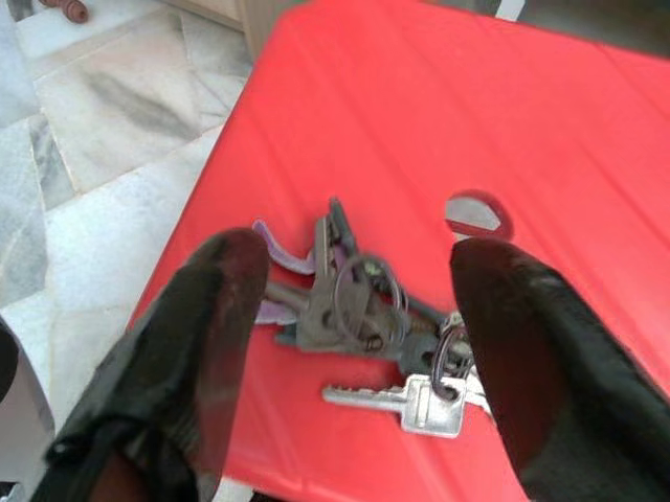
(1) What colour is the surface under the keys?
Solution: Bright red
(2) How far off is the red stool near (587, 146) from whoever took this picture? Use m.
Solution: 0.207
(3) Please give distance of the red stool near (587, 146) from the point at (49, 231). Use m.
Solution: 0.749
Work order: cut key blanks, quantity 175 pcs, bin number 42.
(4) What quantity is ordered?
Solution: 175 pcs
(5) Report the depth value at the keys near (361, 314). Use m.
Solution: 0.167
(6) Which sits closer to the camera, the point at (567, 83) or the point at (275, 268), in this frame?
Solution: point at (275, 268)
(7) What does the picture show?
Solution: A gripper's two dark fingers are positioned around a bunch of keys resting on a red surface.
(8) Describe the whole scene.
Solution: Several keys on metal rings lie on a red plastic surface with a round hole in it, between two dark gripper fingers. Pale marble-like floor tiles with grey patches are visible to the left. Parts of other objects show at the edges of the view.
